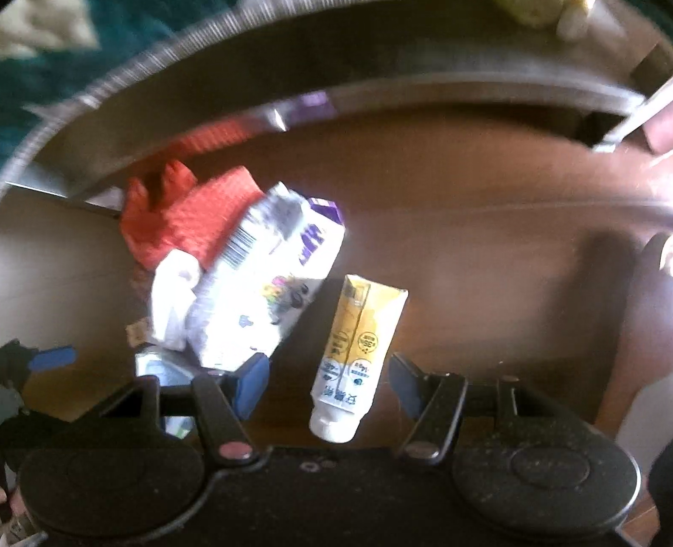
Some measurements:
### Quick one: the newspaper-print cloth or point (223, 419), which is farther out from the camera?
Not in this picture

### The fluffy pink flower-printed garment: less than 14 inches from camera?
Fluffy pink flower-printed garment not visible

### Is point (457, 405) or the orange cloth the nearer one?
point (457, 405)

